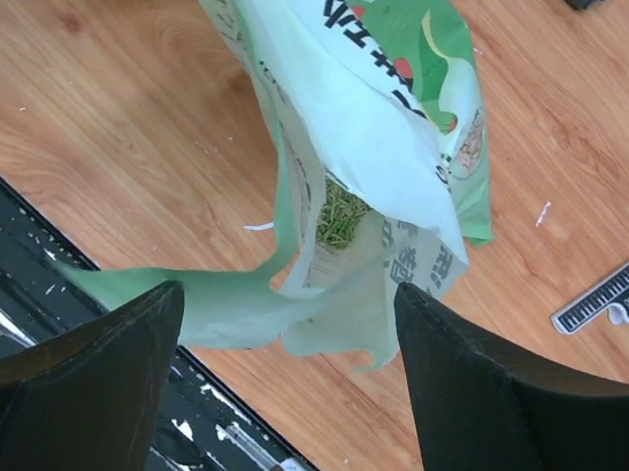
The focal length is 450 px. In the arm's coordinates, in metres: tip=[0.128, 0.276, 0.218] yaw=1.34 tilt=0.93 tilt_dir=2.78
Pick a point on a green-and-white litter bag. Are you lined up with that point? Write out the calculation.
Green-and-white litter bag: at (354, 55)
Going straight down, the gripper lands at: (252, 276)
Offset right in the image ~ 0.034 m
Offset up in the image ~ 0.101 m
Image right, in the arm's axes = (cos(yaw), sin(yaw)) = (cos(1.34), sin(1.34)) = (0.229, 0.973)
Image up, in the arm's axes = (-sin(yaw), cos(yaw)) = (-0.973, 0.229)
Move = offset right * image right + offset up * image up = 0.034 * (0.229, 0.973) + 0.101 * (-0.973, 0.229) = (-0.090, 0.056) m
New position = tip + move = (0.128, 0.276) + (-0.090, 0.056) = (0.038, 0.332) m
Length of the move = sqrt((-0.090)**2 + 0.056**2) = 0.106 m
Lined up (within 0.02 m)? 0.106 >= 0.02, so no
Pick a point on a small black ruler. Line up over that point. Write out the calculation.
Small black ruler: at (626, 292)
Going straight down, the gripper lands at: (252, 276)
Offset right in the image ~ 0.335 m
Offset up in the image ~ -0.015 m
Image right, in the arm's axes = (cos(yaw), sin(yaw)) = (cos(1.34), sin(1.34)) = (0.229, 0.973)
Image up, in the arm's axes = (-sin(yaw), cos(yaw)) = (-0.973, 0.229)
Move = offset right * image right + offset up * image up = 0.335 * (0.229, 0.973) + (-0.015) * (-0.973, 0.229) = (0.091, 0.323) m
New position = tip + move = (0.128, 0.276) + (0.091, 0.323) = (0.219, 0.599) m
Length of the move = sqrt(0.091**2 + 0.323**2) = 0.336 m
Lined up already (within 0.02 m)? 0.336 >= 0.02, so no
